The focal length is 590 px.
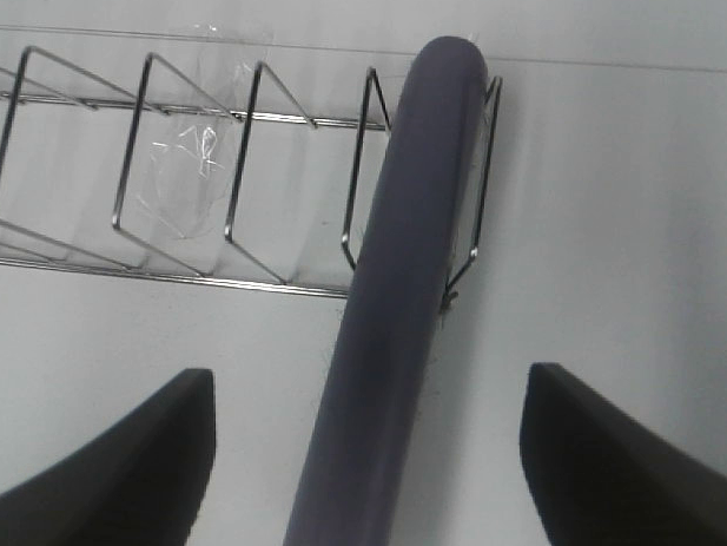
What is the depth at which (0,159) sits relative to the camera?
257 mm

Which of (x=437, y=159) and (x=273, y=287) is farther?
(x=273, y=287)

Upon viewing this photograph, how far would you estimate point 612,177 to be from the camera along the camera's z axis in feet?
0.917

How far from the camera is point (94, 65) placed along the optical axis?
30.2 centimetres

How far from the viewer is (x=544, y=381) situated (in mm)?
109

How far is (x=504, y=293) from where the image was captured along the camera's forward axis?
27.8 centimetres

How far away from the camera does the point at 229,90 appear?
297mm

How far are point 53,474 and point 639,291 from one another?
0.257 metres

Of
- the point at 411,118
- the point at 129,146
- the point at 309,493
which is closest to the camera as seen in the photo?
the point at 309,493

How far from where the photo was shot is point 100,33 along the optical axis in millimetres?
303

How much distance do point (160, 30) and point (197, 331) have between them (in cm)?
15.6

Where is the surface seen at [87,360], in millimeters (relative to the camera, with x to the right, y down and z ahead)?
(-132, 42, 287)

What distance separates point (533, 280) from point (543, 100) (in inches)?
3.45

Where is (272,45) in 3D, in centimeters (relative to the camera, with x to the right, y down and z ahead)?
(-4.6, -11.5, 29.7)

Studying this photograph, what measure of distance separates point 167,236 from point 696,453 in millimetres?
264

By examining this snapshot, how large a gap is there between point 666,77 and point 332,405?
228 millimetres

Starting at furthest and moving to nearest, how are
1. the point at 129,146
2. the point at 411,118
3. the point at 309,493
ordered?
the point at 129,146, the point at 411,118, the point at 309,493

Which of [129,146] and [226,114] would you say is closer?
[129,146]

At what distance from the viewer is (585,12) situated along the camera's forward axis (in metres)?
0.288

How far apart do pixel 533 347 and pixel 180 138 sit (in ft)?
0.655

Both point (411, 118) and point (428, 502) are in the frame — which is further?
point (428, 502)

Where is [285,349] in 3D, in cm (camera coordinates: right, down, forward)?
(-3.7, 3.6, 28.3)

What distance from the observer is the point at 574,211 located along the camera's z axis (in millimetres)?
279
